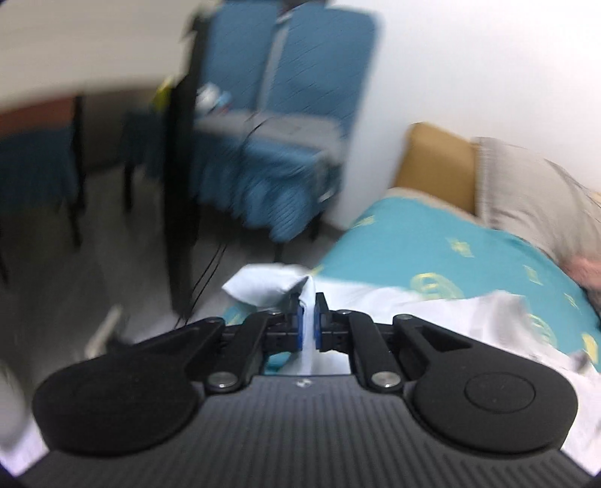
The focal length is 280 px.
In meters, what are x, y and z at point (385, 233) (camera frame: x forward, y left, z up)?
(0.449, -0.132, 0.002)

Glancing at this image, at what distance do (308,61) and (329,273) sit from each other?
2.816 ft

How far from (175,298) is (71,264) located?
0.431 metres

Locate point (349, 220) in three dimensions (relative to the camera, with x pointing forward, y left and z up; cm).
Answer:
(108.2, -17.0, 5.5)

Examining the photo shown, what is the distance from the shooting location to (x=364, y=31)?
77.6cm

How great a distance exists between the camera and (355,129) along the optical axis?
0.956 metres

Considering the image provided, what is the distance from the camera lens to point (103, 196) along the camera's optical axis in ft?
3.291

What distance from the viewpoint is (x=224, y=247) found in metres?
0.913

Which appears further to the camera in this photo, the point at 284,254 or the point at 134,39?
the point at 284,254

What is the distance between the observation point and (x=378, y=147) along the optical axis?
93.6 cm

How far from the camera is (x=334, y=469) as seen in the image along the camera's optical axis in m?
0.034

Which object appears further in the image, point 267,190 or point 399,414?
point 267,190

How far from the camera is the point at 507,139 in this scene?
0.704 meters

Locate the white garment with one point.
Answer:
(263, 287)

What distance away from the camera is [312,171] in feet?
2.183

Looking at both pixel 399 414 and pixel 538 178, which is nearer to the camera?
pixel 399 414

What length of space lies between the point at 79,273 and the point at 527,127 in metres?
1.495

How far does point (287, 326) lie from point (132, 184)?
1.098 m
